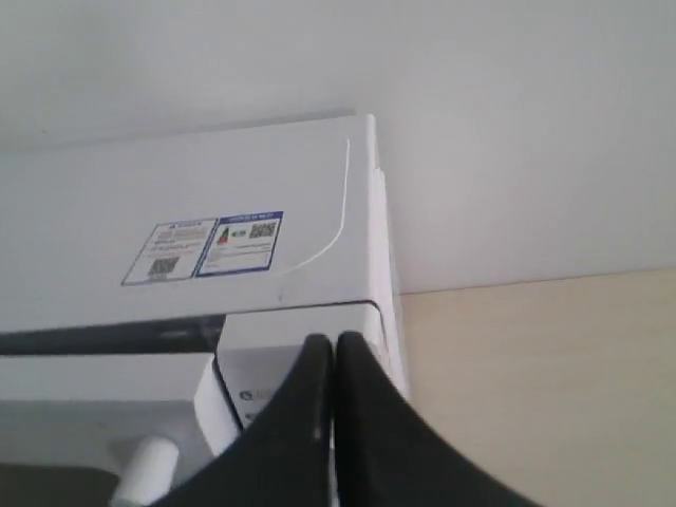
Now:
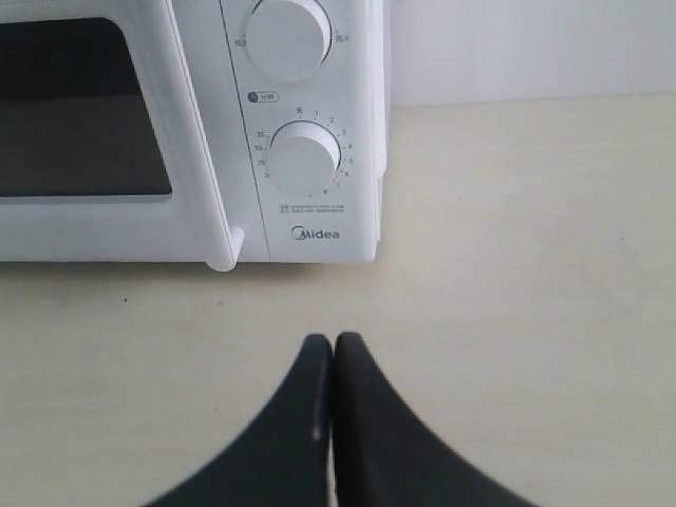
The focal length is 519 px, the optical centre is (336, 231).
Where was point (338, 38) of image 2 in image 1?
hidden
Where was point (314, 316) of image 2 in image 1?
out of view
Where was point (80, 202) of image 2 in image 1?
out of view
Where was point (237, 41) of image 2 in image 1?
hidden
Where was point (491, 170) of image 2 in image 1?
[514, 401]
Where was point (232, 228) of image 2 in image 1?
out of view
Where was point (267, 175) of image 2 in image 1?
out of view
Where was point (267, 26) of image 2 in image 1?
hidden
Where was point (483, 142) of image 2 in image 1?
[499, 353]
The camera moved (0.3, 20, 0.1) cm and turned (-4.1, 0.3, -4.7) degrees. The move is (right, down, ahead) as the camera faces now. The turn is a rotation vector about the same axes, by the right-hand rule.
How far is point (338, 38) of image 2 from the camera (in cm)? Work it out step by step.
Same point in image 1: hidden, so can't triangulate
Depth ≈ 29.0 cm
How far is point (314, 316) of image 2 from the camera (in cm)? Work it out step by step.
Same point in image 1: out of view, so can't triangulate
Depth ≈ 37.3 cm
